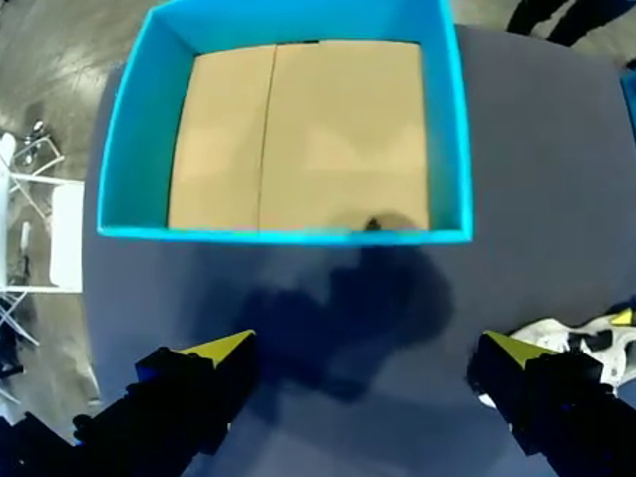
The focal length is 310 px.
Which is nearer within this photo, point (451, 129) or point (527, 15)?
point (451, 129)

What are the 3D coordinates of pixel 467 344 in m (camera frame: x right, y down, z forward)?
(0.187, 0.142, 0.349)

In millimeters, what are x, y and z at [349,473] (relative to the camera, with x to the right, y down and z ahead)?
(29, 359, 370)

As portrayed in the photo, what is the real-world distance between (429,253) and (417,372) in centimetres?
15.8

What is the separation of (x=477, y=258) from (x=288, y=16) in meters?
0.40

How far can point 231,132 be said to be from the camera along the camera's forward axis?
39.8cm

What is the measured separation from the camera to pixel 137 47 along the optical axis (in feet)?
0.94

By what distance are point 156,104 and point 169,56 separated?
0.255ft

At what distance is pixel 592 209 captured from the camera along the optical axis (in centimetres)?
31.8

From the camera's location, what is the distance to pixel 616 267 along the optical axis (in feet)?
1.01

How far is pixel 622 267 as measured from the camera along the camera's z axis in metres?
0.30

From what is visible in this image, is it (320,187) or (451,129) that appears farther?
(320,187)

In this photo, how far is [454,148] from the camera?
0.24 metres

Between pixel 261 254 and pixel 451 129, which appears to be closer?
pixel 451 129

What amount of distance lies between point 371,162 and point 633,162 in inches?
18.30

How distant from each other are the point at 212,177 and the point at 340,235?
0.809 feet

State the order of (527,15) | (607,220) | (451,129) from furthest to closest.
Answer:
(527,15) > (607,220) > (451,129)

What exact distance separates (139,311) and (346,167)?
1.272 ft

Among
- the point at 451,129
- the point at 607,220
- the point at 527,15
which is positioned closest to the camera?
the point at 451,129

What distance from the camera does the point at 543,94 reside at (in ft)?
1.09

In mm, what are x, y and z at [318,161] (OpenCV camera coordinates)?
(0, -96, 379)

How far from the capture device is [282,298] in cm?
38.7

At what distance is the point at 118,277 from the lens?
434 millimetres
